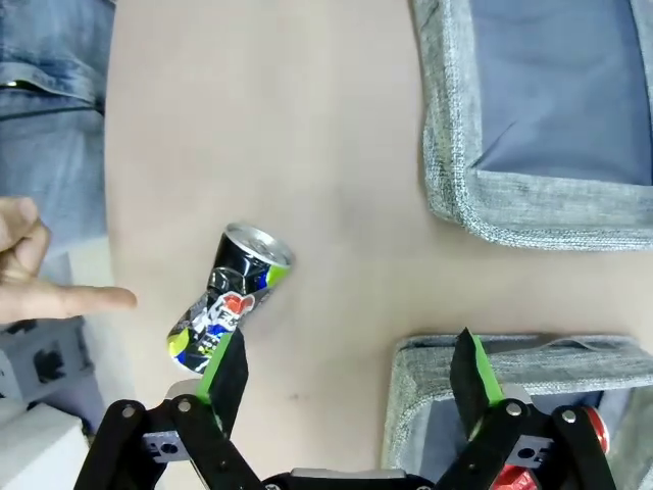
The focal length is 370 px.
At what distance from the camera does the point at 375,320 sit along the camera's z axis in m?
0.27

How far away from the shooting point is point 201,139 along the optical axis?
26.4 cm

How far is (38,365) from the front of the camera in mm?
1138

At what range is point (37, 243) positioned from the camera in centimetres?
18.6

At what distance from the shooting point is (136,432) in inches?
3.24

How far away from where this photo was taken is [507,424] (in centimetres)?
8.5

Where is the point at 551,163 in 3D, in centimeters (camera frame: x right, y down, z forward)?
(15.4, -6.0, 22.3)

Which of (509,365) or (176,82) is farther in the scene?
(176,82)

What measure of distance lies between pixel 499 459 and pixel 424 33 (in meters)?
0.23

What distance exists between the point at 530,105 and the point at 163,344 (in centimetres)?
35.4

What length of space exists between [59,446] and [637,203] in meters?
2.15

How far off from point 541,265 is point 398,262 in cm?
10.8

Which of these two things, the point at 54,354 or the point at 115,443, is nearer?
the point at 115,443

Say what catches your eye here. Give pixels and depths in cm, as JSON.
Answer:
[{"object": "dark blue soda can", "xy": [230, 296], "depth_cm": 23.2}]

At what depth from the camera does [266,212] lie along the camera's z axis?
0.877 ft

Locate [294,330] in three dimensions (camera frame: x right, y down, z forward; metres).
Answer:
(-0.028, 0.062, 0.281)

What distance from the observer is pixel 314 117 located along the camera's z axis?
24.9cm

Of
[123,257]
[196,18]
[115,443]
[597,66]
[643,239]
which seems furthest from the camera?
[123,257]
